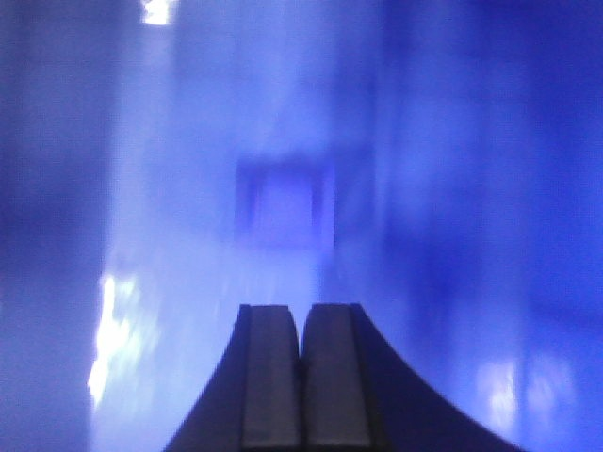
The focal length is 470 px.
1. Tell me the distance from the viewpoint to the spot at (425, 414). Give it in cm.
about 7.2 cm
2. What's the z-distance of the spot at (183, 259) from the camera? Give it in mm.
about 280 mm
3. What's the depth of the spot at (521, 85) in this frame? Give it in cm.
about 30.7 cm
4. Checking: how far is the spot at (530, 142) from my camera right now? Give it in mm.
about 296 mm
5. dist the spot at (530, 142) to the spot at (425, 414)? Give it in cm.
about 26.7 cm
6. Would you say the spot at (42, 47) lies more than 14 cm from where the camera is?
yes
